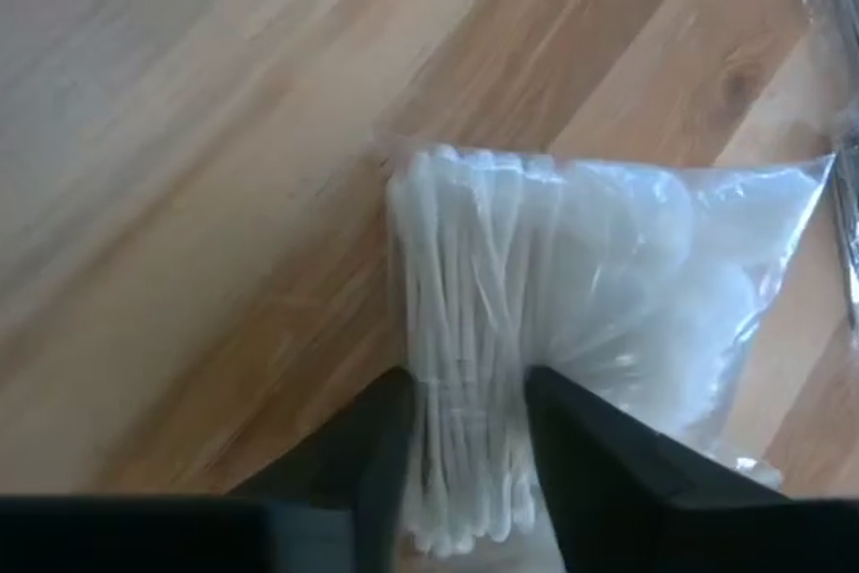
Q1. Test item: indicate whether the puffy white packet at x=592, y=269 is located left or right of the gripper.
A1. right

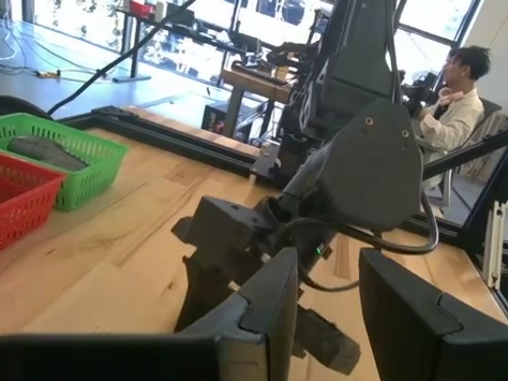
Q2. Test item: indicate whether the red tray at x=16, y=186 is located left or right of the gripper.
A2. left

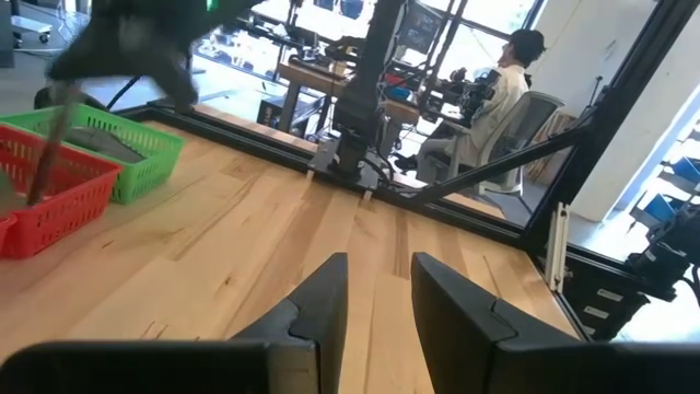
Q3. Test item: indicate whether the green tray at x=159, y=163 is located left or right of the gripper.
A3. left

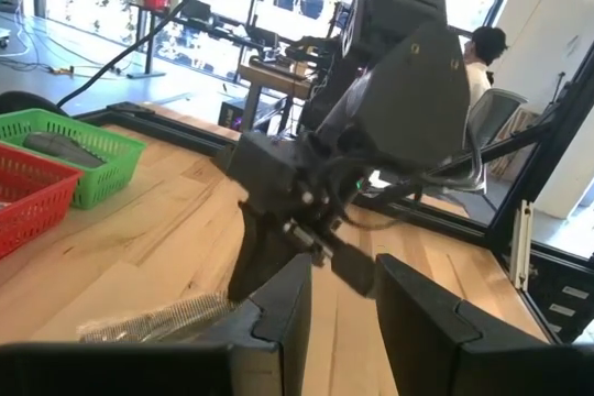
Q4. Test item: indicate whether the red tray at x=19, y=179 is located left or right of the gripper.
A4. left

